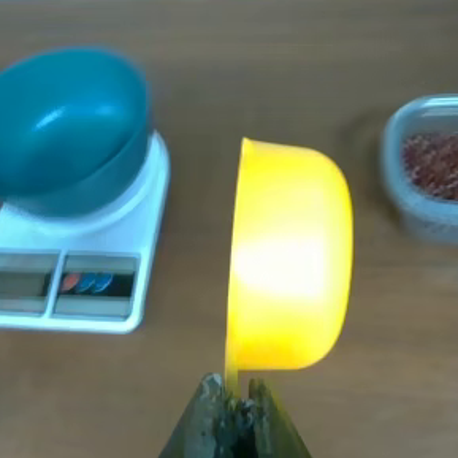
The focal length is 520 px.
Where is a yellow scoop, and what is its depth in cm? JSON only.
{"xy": [290, 260], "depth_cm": 10.0}
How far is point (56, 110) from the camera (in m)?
0.501
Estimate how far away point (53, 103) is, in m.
0.498
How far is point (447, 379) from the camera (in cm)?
37.9
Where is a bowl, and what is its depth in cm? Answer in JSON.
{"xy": [54, 125], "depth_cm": 50.2}
